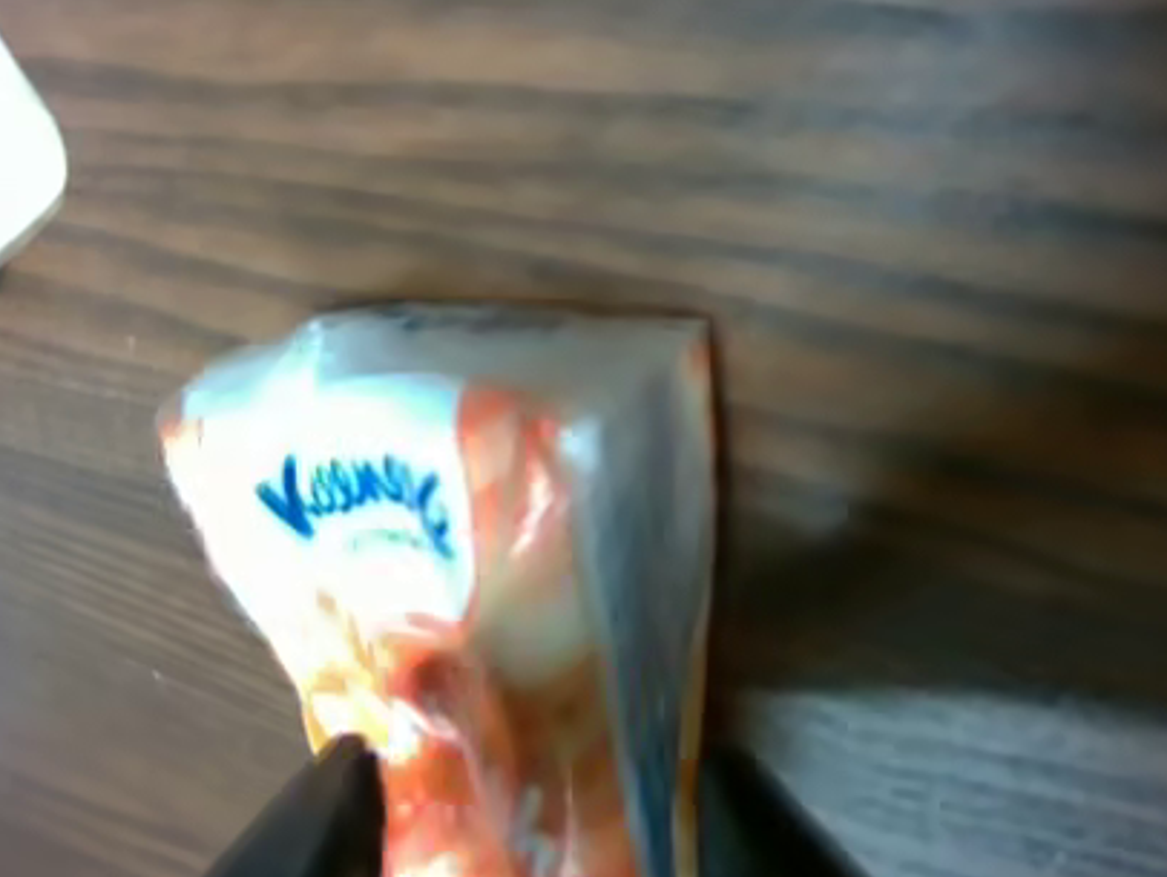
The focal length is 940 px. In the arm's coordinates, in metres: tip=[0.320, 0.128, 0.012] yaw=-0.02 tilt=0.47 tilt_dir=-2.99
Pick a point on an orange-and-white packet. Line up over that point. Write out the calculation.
Orange-and-white packet: at (487, 622)
Where the gripper would land: (562, 786)
Offset right in the picture ≈ -0.003 m
Offset up in the picture ≈ 0.025 m
Picture right, in the arm's axes = (cos(yaw), sin(yaw)) = (cos(-0.02), sin(-0.02)) = (1.000, -0.020)
Picture up, in the arm's axes = (-sin(yaw), cos(yaw)) = (0.020, 1.000)
Move = offset right × picture right + offset up × picture up = -0.003 × (1.000, -0.020) + 0.025 × (0.020, 1.000) = (-0.003, 0.025) m
Target = tip + move = (0.320, 0.128) + (-0.003, 0.025) = (0.317, 0.153) m
Distance to move = √((-0.003)² + 0.025²) = 0.025 m
Already lined up (within 0.02 m)? 0.025 ≥ 0.02, so no
